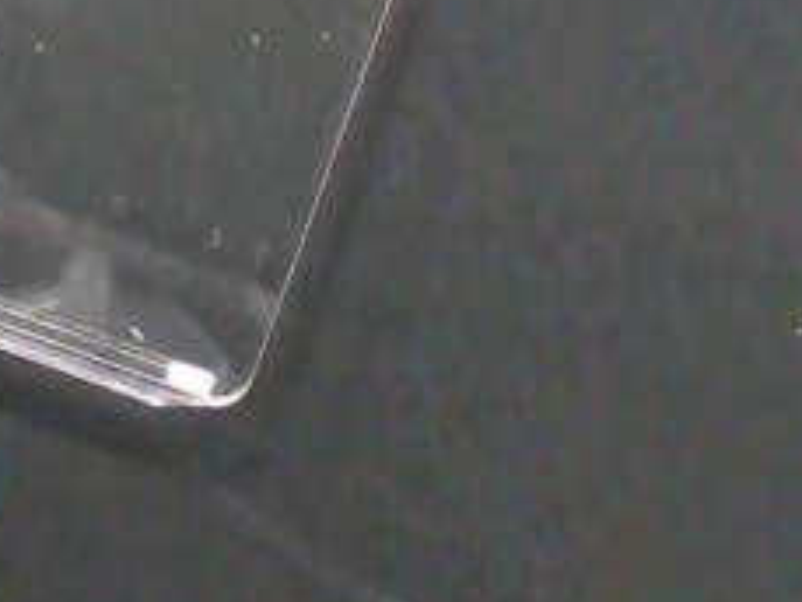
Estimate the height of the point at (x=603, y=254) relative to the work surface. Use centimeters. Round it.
It's 0 centimetres up.

